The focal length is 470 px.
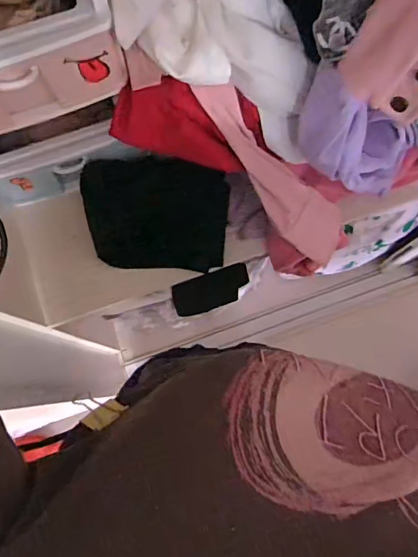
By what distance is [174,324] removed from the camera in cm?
117.3

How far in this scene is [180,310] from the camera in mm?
951

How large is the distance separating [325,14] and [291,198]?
262mm

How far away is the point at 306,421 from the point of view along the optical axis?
263 mm

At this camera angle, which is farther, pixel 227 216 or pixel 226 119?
pixel 227 216

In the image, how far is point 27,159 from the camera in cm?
68.4

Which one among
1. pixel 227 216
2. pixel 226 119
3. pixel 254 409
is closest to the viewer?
pixel 254 409

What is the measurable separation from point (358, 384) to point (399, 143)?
36.7cm

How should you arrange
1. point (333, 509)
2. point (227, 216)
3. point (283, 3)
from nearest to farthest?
point (333, 509)
point (283, 3)
point (227, 216)

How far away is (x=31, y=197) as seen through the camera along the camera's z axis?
2.498 ft

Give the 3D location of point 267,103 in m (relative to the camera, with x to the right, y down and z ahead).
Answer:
(0.074, -0.220, 0.598)

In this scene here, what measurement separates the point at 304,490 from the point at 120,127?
49.9 centimetres

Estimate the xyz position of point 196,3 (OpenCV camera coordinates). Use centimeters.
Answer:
(-1.4, -31.4, 54.7)

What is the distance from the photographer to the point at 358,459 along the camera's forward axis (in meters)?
0.25

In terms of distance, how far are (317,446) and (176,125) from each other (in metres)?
0.47

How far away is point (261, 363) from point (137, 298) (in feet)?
2.00

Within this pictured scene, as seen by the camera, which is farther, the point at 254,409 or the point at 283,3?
the point at 283,3

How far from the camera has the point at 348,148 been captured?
0.55 meters

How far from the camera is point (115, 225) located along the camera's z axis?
2.415ft

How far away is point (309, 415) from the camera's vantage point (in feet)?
0.88

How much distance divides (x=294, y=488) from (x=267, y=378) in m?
0.07

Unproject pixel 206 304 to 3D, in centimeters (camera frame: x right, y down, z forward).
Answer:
(-0.4, 5.3, 96.4)
